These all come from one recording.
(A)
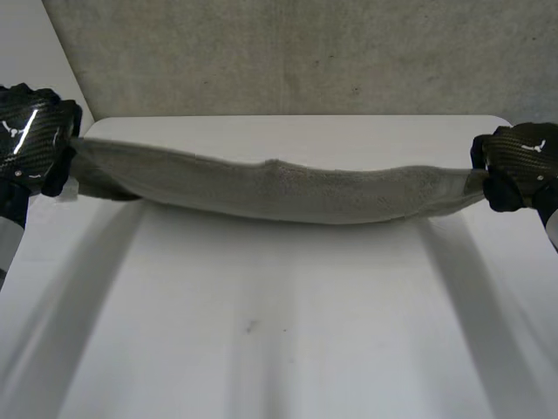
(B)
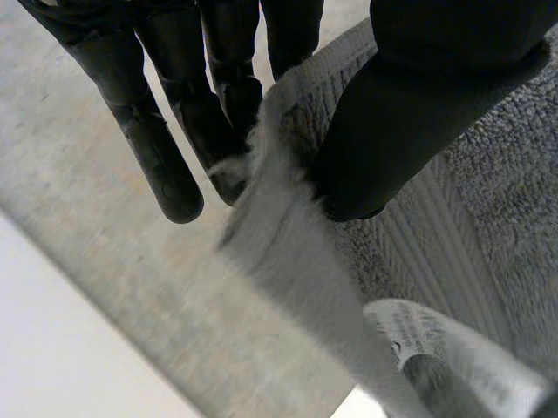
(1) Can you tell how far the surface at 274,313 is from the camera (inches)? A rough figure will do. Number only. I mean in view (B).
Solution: 26
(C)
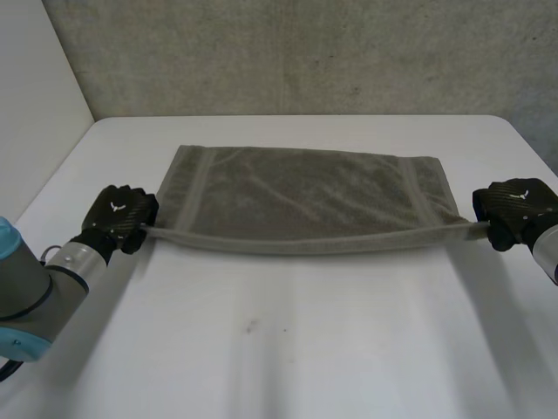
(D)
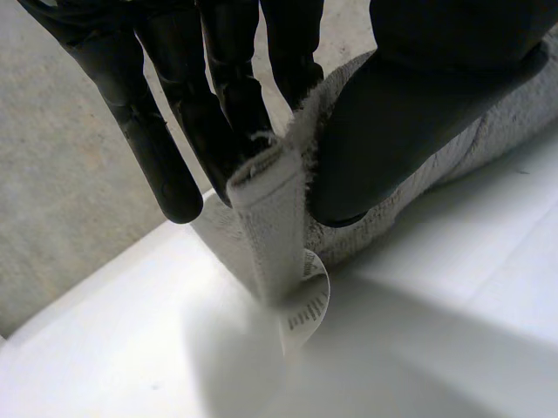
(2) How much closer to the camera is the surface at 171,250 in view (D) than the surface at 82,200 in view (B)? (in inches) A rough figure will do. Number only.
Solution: 9
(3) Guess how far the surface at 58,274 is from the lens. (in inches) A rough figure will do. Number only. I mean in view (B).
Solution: 26
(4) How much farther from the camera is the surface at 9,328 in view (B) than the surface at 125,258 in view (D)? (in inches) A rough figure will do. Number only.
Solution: 3
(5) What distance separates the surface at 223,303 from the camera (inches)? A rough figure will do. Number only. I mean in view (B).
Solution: 26
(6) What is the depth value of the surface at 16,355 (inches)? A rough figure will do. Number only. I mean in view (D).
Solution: 16
